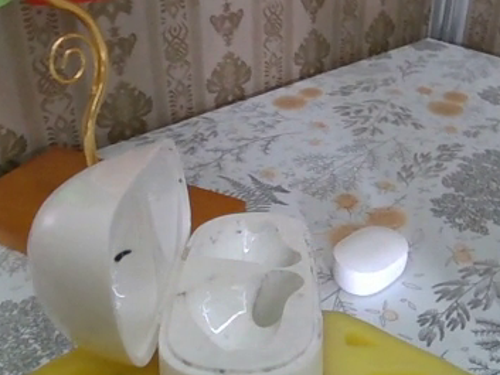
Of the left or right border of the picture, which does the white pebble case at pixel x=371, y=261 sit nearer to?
Right.

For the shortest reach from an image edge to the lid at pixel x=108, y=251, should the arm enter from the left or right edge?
Left.

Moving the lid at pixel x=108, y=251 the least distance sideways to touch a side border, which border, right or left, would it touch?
Left.

